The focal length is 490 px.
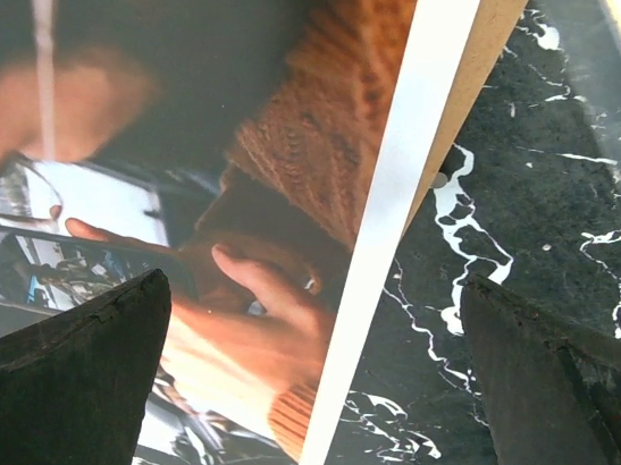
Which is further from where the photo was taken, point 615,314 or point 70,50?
point 615,314

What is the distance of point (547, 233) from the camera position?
181 mm

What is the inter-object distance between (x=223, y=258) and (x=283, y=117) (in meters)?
0.082

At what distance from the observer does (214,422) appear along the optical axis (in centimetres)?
34.1

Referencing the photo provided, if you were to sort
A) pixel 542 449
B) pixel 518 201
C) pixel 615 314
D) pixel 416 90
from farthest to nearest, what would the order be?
pixel 615 314
pixel 518 201
pixel 416 90
pixel 542 449

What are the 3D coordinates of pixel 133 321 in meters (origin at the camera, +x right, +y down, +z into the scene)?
(-0.043, 0.022, 0.122)

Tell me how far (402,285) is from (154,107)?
0.125 m

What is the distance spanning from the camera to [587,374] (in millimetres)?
78

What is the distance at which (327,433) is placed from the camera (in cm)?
31.7

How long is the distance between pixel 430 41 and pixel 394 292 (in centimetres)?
11.5

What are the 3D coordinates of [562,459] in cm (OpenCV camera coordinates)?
(4.5, 4.1, 8.7)

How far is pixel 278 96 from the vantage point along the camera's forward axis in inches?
6.48

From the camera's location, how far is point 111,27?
162 mm

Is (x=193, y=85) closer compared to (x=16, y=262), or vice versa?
(x=193, y=85)

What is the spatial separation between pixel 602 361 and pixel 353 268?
13.5 cm

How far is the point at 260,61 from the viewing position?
0.517 feet

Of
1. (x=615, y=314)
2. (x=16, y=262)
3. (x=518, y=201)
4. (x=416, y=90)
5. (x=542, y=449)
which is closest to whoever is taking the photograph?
(x=542, y=449)

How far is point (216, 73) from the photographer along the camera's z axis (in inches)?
6.45

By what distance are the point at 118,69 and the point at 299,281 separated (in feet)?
0.374

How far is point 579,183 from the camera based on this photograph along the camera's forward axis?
0.164m

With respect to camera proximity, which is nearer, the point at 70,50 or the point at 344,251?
the point at 70,50

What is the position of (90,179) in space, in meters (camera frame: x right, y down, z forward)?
(-0.094, -0.023, 0.211)

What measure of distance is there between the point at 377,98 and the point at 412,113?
1.2cm
